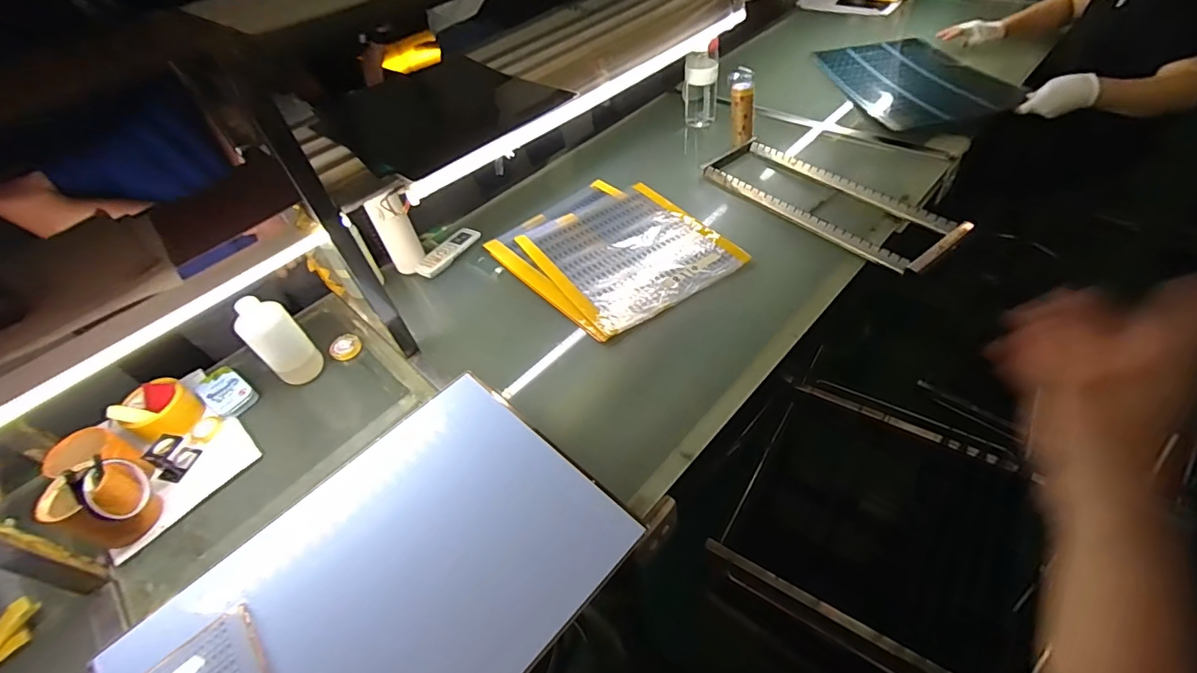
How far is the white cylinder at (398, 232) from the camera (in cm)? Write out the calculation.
Edges: (379, 195), (417, 271)
Physical span parallel to the image plane ≈ 17.1 cm
Span in the image = √((417 − 379)² + (271 − 195)²) = 85 px
Focal length ≈ 500 px
Depth = focal length × physical span ÷ span in the image = 500 × 17.1 ÷ 85 = 100.6 cm
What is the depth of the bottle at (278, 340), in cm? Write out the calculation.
Edges: (240, 298), (314, 380)
Physical span parallel to the image plane ≈ 18.6 cm
Span in the image = √((314 − 240)² + (380 − 298)²) = 110 px
Depth = focal length × physical span ÷ span in the image = 500 × 18.6 ÷ 110 = 84.5 cm
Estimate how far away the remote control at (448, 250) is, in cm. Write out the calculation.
Edges: (419, 275), (475, 230)
Physical span parallel to the image plane ≈ 15.4 cm
Span in the image = √((475 − 419)² + (275 − 230)²) = 72 px
Depth = focal length × physical span ÷ span in the image = 500 × 15.4 ÷ 72 = 106.9 cm
